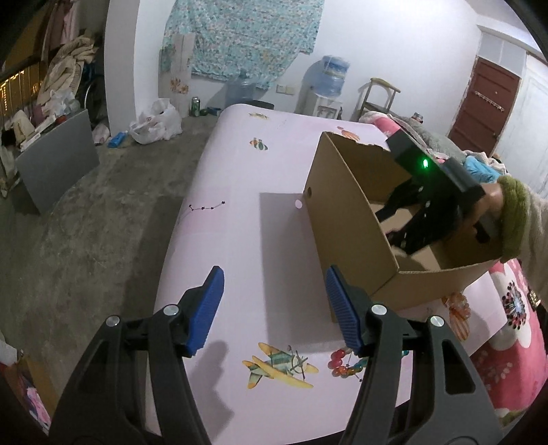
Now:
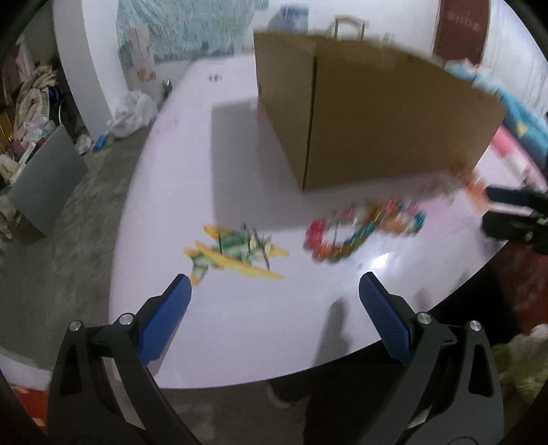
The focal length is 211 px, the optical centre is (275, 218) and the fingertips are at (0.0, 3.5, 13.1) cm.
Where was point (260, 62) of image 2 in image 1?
[316, 168]
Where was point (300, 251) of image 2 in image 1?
[326, 368]
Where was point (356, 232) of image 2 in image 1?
[362, 360]
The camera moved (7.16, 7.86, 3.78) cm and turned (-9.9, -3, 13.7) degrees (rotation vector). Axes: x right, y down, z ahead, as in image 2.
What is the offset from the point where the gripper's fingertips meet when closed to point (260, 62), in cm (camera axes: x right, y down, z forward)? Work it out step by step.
Match in image 1: (316, 168)
Lens distortion: too large to triangulate
Depth by eye ~ 21.0 cm
Right of the camera ~ -1.9 cm
Down from the camera ~ -19.4 cm
From the fingertips = (right, down, depth) - fingertips = (-1.9, -19.4, 21.0) - (0.0, 3.5, 13.1) = (-1.9, -22.9, 7.9) cm
Between the fingers? no
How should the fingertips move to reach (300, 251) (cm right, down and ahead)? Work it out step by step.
Match in image 1: (326, 368)
Lens distortion: too large to triangulate
Depth by eye ~ 14.2 cm
Right of the camera = (x - centre x) * depth / focal length = (300 - 275) * 14.2 / 211 = 1.7 cm
Down from the camera = (y - centre y) * depth / focal length = (251 - 218) * 14.2 / 211 = 2.2 cm
From the fingertips = (right, down, depth) - fingertips = (1.7, 2.2, 14.2) - (0.0, 3.5, 13.1) = (1.7, -1.3, 1.1) cm
Between the fingers? maybe
